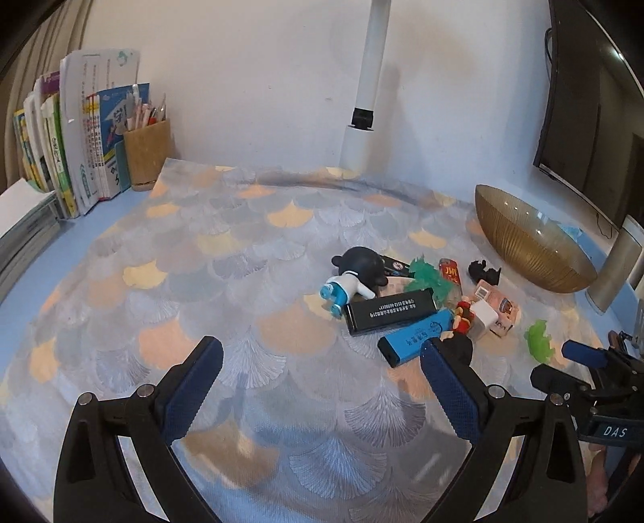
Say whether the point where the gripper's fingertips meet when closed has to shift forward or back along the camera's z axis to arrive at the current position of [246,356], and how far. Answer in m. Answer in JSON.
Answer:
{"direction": "forward", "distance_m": 0.026}

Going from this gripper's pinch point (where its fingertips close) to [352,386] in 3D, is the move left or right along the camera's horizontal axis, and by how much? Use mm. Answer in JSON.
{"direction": "right", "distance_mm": 22}

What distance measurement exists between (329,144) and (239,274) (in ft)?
1.02

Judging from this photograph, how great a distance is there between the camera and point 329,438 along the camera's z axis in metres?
0.12

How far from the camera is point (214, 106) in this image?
0.36 m

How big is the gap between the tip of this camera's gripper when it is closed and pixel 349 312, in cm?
5.7

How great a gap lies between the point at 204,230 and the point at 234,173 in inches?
5.45

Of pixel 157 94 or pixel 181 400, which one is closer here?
pixel 181 400

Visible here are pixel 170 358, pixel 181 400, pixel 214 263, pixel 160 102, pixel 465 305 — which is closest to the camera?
pixel 181 400

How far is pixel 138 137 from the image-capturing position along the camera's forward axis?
0.29m

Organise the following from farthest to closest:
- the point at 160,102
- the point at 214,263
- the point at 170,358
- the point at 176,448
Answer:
the point at 160,102
the point at 214,263
the point at 170,358
the point at 176,448

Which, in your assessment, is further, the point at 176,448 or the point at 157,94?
the point at 157,94

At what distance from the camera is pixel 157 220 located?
278 millimetres

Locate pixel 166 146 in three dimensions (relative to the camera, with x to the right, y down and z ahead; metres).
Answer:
(-0.279, -0.223, 0.347)

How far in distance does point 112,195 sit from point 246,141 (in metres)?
0.28

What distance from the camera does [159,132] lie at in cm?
31.9

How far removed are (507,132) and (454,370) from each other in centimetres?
54.3

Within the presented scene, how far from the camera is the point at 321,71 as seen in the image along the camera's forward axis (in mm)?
323

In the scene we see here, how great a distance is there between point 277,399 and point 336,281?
98mm

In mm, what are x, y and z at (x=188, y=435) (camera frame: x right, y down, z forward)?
(-76, 97, 105)

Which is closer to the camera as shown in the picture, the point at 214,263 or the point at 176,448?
the point at 176,448

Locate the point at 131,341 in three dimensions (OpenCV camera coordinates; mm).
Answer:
(-143, 55, 143)

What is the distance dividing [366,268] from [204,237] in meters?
0.18

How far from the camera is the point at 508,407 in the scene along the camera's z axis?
5.2 cm

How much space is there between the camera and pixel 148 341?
14.8 cm

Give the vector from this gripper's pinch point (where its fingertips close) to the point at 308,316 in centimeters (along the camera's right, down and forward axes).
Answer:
(-0.8, 0.3, 6.2)

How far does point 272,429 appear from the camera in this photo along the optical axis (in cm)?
12.0
